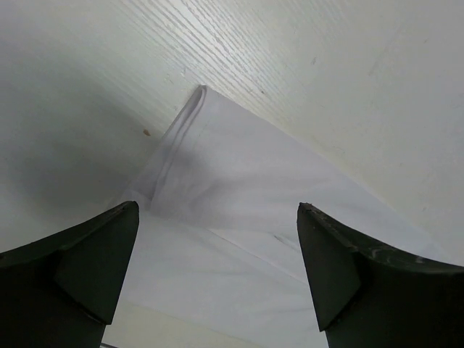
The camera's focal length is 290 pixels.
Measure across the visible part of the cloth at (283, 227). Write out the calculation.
Real span ≈ 22.8 cm
Endpoints: (212, 329), (328, 163)
Span in the image = √((328 - 212)² + (329 - 163)²) = 203 px
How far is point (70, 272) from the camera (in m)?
0.087
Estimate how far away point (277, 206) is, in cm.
28.9
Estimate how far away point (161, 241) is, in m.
0.265
